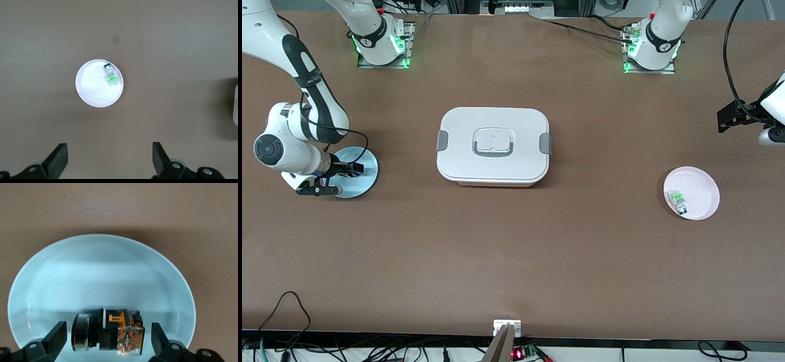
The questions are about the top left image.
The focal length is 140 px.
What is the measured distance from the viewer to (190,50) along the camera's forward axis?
0.523 metres

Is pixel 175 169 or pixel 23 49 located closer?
pixel 175 169

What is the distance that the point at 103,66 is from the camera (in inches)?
21.64

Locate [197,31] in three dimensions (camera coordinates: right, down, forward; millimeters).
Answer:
(274, -211, 510)

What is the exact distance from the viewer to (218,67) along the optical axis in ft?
1.733

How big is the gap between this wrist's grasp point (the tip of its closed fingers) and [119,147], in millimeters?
482

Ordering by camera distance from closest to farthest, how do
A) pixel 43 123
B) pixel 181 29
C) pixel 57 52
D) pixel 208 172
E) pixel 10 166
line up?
pixel 208 172
pixel 181 29
pixel 57 52
pixel 43 123
pixel 10 166

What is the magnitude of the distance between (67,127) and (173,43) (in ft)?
1.770

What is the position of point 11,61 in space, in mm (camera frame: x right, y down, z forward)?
(-435, -119, 572)

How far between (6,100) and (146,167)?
26.22 inches

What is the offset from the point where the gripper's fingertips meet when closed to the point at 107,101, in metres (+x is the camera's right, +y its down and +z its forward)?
(-0.039, -0.022, 0.408)

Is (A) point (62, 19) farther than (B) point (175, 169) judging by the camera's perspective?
Yes

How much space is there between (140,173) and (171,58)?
50.2 cm

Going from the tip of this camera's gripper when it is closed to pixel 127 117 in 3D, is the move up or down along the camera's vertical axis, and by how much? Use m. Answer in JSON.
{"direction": "down", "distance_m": 0.045}

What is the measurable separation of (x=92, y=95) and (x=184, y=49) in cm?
38.9

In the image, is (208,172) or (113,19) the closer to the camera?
(208,172)

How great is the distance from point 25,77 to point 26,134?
0.247 metres

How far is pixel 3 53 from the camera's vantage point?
0.568m

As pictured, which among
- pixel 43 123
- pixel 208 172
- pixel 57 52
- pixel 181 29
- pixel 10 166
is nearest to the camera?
pixel 208 172

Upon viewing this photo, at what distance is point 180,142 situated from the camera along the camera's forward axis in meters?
0.590

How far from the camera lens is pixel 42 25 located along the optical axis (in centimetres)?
54.0

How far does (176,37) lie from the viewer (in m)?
0.518

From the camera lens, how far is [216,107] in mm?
556

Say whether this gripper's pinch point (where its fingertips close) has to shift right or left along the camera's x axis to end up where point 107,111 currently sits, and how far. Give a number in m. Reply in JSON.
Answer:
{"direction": "left", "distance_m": 0.042}

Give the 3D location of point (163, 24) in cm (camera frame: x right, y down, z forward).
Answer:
(15.4, -23.7, 51.3)

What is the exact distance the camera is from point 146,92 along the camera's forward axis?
1.842ft

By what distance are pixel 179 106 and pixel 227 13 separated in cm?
36.0
